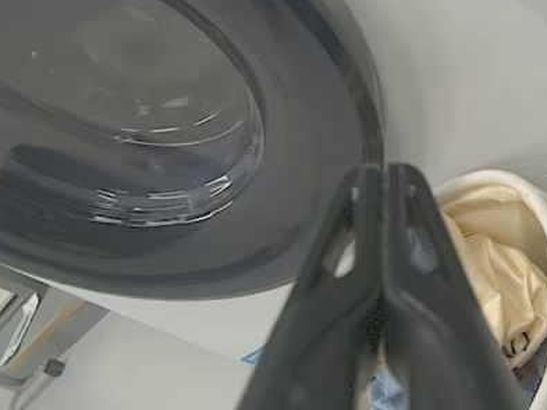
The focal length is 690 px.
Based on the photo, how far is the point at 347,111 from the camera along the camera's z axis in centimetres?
48.3

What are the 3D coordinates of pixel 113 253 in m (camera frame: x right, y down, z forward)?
(-0.155, 0.045, 0.725)

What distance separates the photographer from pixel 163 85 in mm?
592

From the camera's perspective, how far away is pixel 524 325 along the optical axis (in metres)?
0.509

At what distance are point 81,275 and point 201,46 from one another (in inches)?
12.41

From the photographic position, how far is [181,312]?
853 mm

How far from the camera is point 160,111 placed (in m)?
0.620

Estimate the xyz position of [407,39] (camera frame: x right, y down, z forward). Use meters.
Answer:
(0.095, -0.118, 0.479)

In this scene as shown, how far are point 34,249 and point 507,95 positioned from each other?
0.482 metres

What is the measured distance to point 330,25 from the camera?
43.3 cm

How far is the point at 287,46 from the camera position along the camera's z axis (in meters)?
0.453

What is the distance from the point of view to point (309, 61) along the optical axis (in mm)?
458

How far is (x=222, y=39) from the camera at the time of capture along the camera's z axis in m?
0.477

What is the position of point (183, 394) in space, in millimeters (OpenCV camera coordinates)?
(-172, 369, 1481)
